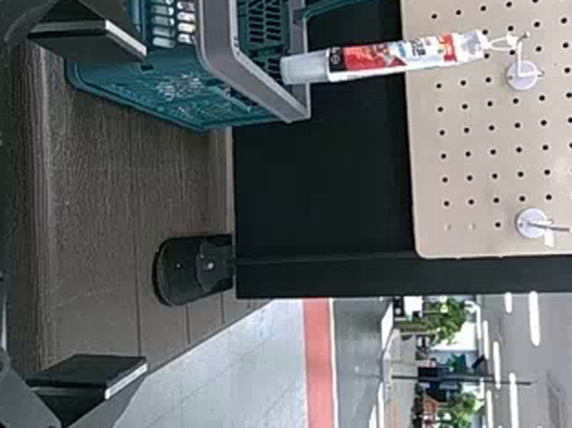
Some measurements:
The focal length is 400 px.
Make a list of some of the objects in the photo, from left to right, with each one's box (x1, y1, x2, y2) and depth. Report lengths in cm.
black plastic bracket: [154, 234, 234, 305]; 44.2 cm
white toothpaste tube: [281, 29, 492, 84]; 39.8 cm
green potted plant: [422, 298, 466, 344]; 385.4 cm
white pegboard hook: [506, 31, 545, 90]; 45.8 cm
white pegboard hook: [515, 209, 572, 247]; 45.3 cm

